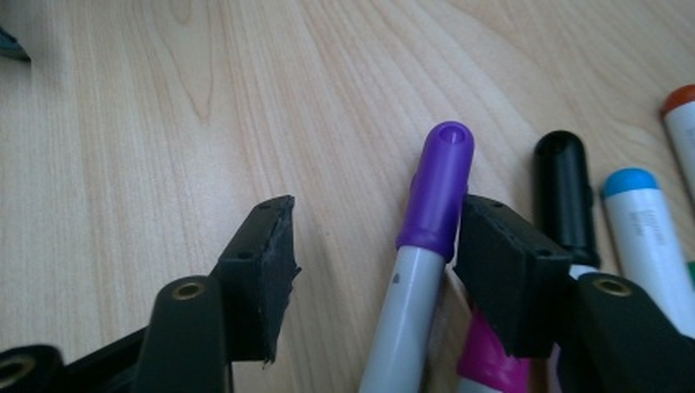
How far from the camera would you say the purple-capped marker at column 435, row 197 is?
Approx. 9.5 centimeters.

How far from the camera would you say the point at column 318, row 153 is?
Approx. 12.6 centimeters.

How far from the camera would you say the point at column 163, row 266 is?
Approx. 10.9 centimeters.

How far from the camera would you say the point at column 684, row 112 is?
Approx. 12.8 centimeters.

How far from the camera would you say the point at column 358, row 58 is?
Approx. 14.3 centimeters.

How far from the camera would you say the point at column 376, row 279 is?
Approx. 11.2 centimeters.

